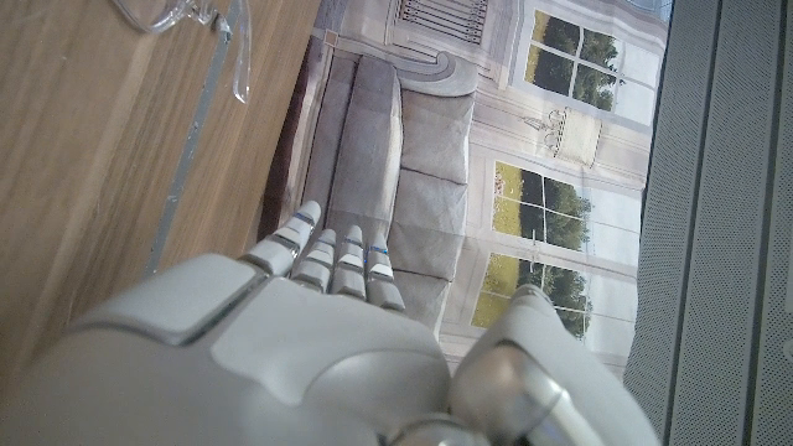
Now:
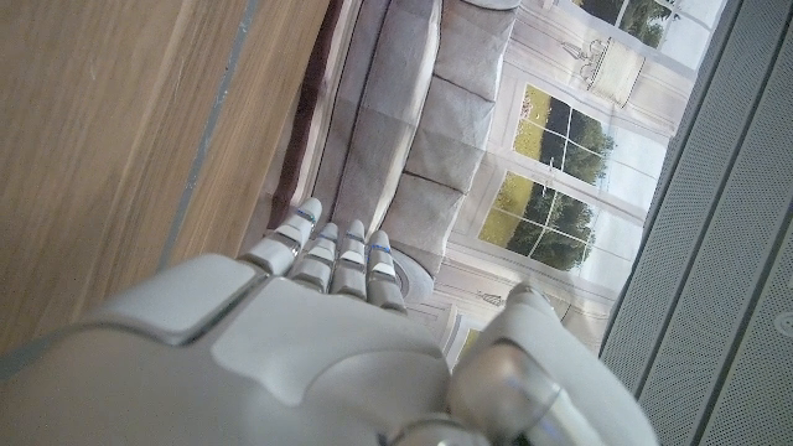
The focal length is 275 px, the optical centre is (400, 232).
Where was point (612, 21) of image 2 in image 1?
[565, 92]
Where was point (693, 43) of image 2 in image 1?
[642, 103]
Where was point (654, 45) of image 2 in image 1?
[608, 108]
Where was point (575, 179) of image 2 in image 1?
[560, 248]
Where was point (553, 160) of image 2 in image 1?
[534, 233]
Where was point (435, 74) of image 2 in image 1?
[403, 167]
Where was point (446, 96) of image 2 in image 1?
[417, 186]
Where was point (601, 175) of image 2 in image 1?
[585, 239]
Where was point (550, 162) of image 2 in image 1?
[532, 236]
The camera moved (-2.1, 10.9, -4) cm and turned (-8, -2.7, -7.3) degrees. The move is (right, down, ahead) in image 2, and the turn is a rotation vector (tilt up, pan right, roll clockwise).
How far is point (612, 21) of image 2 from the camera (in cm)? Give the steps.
In image 1: (565, 92)
Lens distortion: small, but non-square pixels can throw off triangulation
Estimated depth ~ 64.5 cm
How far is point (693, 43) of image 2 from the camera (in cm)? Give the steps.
In image 1: (642, 103)
Lens distortion: small, but non-square pixels can throw off triangulation
Estimated depth ~ 67.4 cm
